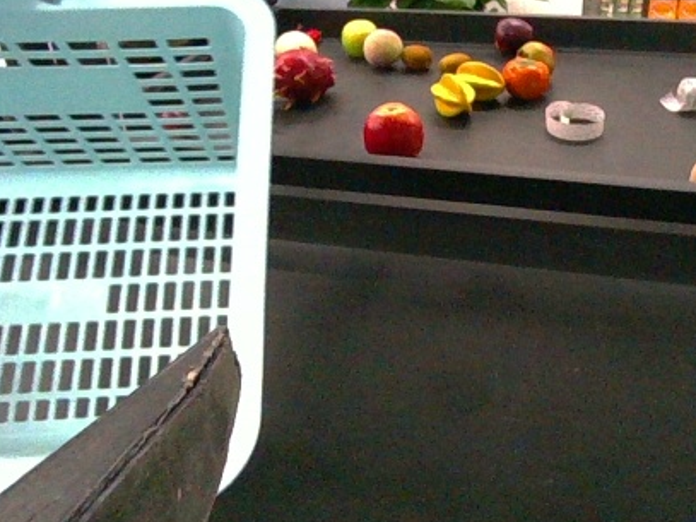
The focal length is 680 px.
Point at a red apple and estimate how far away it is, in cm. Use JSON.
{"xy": [390, 130], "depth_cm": 104.9}
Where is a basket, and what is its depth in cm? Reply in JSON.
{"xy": [88, 124], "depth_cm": 50.8}
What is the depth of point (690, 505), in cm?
55.6
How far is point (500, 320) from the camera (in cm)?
74.7
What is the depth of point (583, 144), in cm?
112.5
